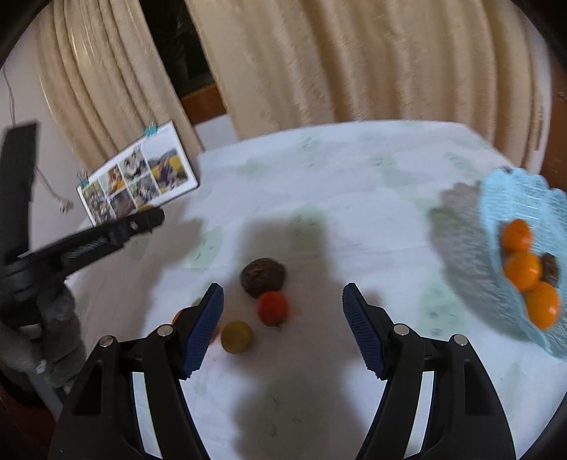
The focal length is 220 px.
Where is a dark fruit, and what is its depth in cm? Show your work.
Position in the image: (262, 275)
Endpoints: (241, 284), (284, 269)
Size in pixels = sqrt((284 - 241)^2 + (284 - 269)^2) = 46 px
Actual size ≈ 4.1 cm
Depth = focal length * actual size / size in pixels = 220 * 4.1 / 46 = 19.6 cm
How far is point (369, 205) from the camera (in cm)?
23.5
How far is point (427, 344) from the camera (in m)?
0.065
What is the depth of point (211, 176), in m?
0.406
